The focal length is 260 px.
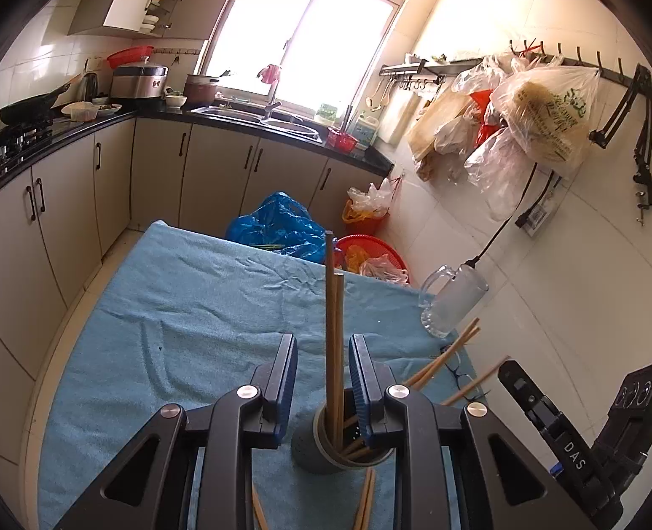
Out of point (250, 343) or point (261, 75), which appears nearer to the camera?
point (250, 343)

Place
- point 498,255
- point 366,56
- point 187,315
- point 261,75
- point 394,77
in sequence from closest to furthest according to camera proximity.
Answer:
point 187,315 < point 498,255 < point 261,75 < point 394,77 < point 366,56

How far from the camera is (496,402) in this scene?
476 millimetres

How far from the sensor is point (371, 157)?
1.45 meters

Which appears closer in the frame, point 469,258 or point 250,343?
point 250,343

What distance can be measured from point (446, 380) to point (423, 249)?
61.4 centimetres

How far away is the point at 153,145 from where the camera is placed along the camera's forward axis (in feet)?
3.45

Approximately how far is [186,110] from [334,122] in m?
1.00

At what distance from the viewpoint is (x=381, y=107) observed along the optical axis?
1.44 m

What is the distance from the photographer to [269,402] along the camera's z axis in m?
0.07

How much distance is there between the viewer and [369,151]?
158.3 centimetres

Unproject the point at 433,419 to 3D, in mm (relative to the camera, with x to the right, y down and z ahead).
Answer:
(34, 47, 65)

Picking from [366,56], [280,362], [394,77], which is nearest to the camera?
[280,362]

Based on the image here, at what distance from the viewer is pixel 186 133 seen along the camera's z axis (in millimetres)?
1059

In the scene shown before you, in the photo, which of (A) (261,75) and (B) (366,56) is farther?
(B) (366,56)

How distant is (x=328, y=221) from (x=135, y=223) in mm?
1243

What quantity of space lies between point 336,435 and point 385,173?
135.9 cm

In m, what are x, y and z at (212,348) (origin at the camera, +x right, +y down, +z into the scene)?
(-0.149, 0.109, 0.304)

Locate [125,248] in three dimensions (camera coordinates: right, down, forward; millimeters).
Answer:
(-1195, -114, 1205)

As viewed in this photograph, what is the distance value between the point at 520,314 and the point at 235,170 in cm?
134.9

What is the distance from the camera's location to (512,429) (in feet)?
1.31

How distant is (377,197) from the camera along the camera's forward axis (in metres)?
1.16

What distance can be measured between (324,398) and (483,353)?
505mm
